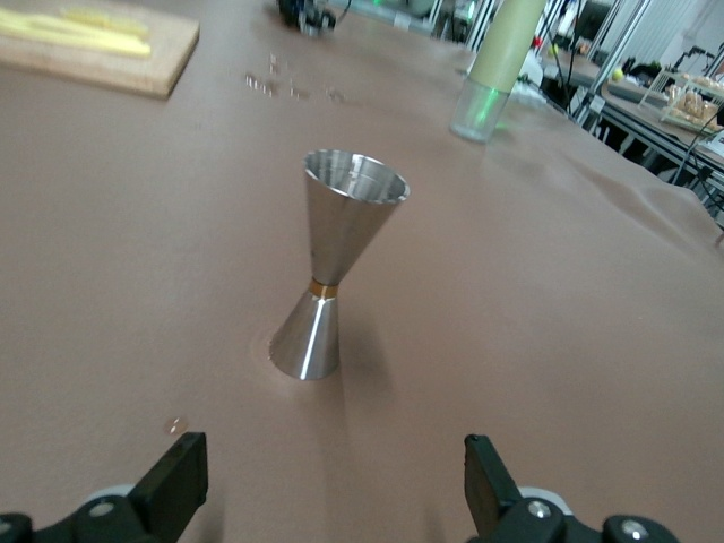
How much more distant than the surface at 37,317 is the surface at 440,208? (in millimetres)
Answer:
243 millimetres
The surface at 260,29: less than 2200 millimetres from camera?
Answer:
Yes
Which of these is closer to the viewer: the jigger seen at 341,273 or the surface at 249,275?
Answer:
The jigger seen at 341,273
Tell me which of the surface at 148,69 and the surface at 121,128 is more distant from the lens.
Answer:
The surface at 148,69
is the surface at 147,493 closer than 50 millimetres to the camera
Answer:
No
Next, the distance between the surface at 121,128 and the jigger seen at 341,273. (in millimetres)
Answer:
317 millimetres
